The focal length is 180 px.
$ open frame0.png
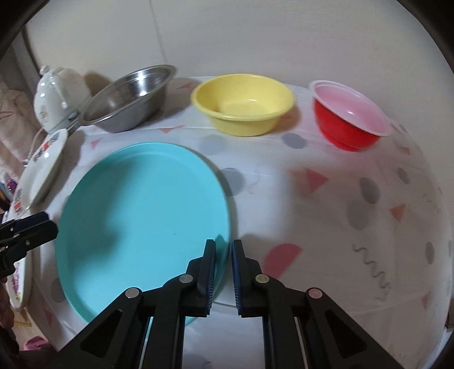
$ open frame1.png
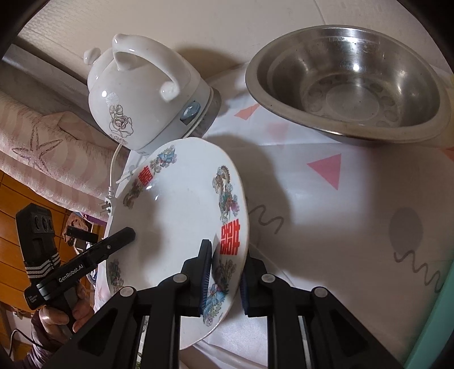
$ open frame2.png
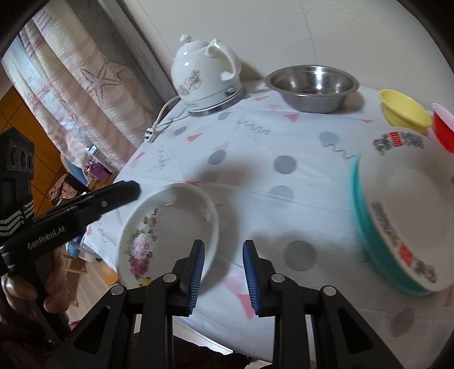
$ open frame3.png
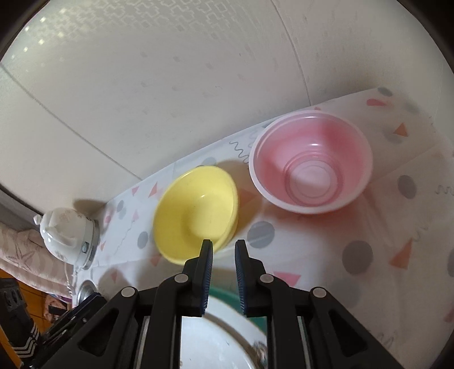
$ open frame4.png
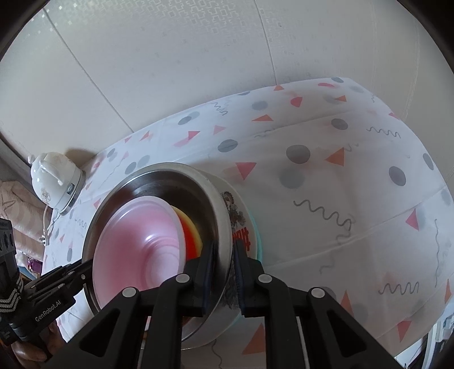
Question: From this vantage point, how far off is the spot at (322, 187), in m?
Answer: I'd say 0.172 m.

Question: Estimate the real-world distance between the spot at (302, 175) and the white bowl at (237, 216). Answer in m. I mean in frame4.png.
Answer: roughly 0.097 m

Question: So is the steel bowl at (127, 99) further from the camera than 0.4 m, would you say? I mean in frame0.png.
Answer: No.

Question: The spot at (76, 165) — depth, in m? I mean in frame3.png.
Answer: 0.281 m.

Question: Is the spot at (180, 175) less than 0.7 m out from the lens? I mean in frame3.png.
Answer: Yes.

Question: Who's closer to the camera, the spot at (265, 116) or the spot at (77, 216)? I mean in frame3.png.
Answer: The spot at (265, 116) is closest.

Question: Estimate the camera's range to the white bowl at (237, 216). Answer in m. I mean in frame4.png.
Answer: 0.152 m from the camera.

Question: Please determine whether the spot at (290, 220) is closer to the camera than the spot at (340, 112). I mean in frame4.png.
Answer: Yes.

